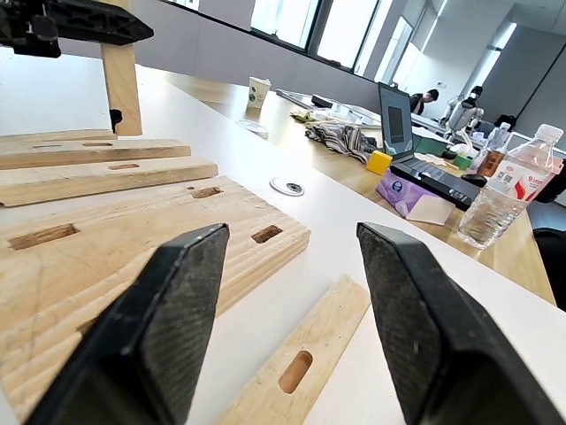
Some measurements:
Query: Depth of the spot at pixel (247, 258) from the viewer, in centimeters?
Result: Around 22.0 centimeters.
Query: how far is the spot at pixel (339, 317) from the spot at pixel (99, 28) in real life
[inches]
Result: They're about 12.0 inches apart.
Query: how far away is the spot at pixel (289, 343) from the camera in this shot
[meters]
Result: 0.173 meters from the camera.
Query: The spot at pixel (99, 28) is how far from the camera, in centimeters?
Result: Depth: 22.1 centimeters.
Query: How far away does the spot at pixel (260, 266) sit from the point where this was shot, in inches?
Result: About 8.7 inches from the camera.
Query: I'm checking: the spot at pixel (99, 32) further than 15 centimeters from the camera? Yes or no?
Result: Yes.
